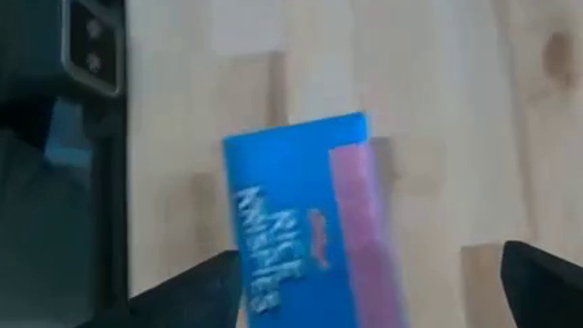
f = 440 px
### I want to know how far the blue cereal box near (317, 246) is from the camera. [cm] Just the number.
11.8

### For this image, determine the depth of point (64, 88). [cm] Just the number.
22.7

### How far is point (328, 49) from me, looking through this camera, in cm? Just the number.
25.6

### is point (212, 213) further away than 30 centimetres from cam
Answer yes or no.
no

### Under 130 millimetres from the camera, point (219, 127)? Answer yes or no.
no

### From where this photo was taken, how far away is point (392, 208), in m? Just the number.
0.234

